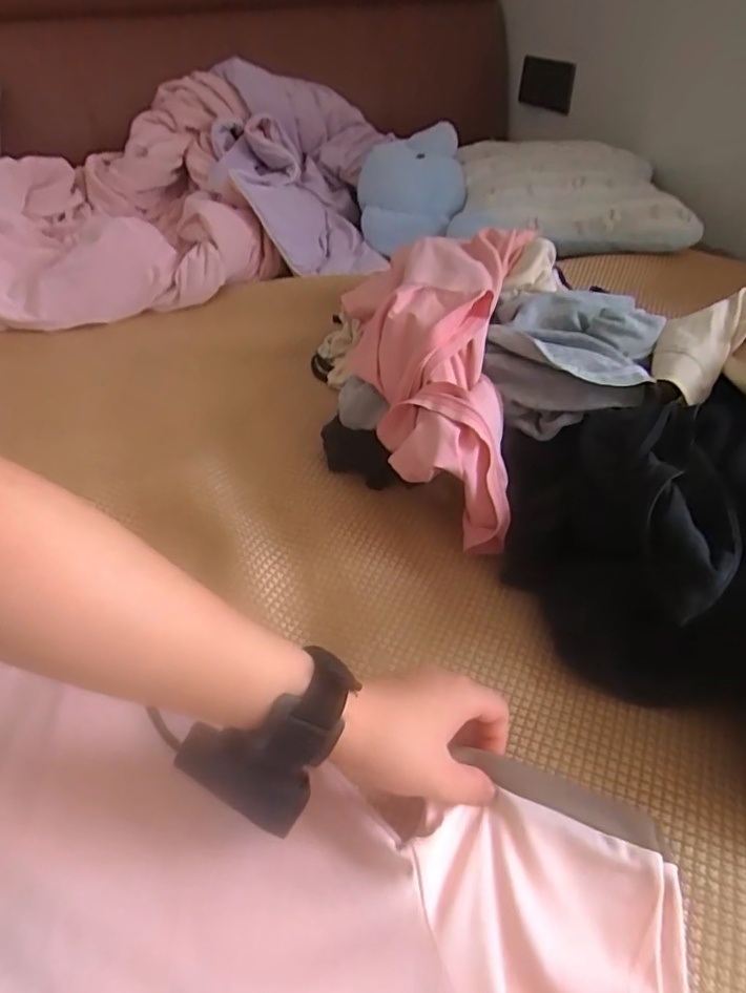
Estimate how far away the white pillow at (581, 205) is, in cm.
93.2
